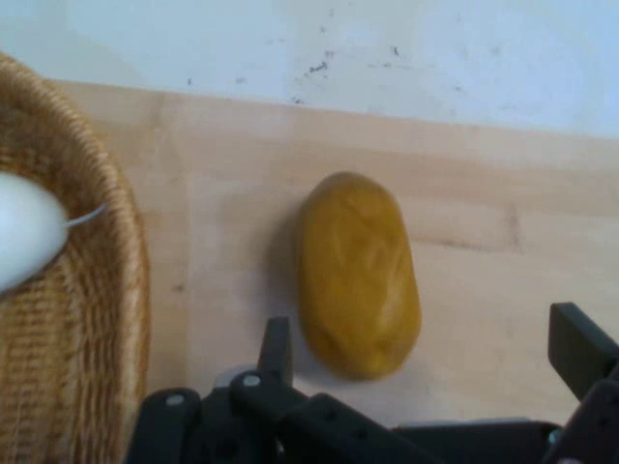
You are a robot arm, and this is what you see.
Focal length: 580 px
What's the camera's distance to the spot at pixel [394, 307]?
Approximately 229 millimeters.
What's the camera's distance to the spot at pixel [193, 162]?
Approximately 307 millimeters.
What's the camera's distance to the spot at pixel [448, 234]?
Approximately 299 millimeters.
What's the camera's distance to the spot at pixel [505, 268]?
Approximately 294 millimeters.
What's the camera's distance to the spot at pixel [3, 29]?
Approximately 334 millimeters.
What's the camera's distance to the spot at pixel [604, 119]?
Approximately 328 millimeters.
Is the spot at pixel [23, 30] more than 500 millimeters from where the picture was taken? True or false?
False
